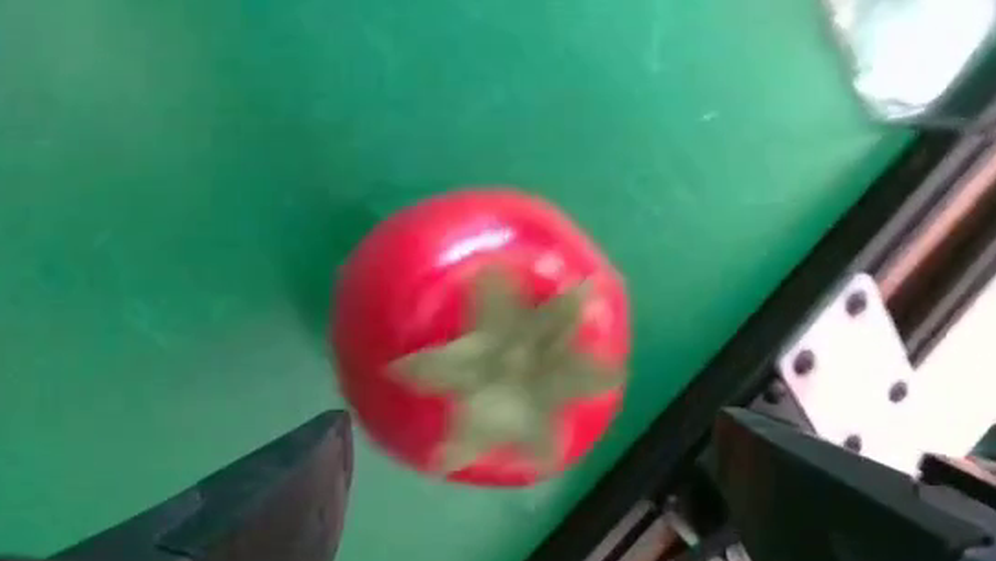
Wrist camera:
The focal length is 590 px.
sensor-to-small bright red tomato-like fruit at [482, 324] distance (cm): 12
